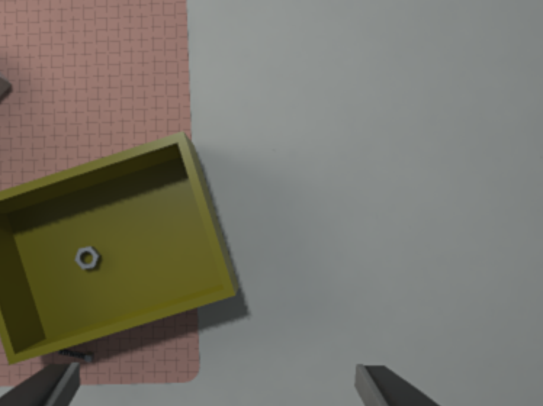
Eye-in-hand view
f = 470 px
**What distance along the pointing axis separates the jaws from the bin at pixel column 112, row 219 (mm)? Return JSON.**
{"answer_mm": 323}

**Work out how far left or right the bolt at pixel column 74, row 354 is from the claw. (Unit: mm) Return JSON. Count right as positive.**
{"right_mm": -141}

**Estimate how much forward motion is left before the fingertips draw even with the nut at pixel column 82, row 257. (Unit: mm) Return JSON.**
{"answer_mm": 314}

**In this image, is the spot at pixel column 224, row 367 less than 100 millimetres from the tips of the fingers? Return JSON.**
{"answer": false}

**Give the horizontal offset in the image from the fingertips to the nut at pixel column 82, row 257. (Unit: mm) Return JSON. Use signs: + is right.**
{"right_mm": -133}

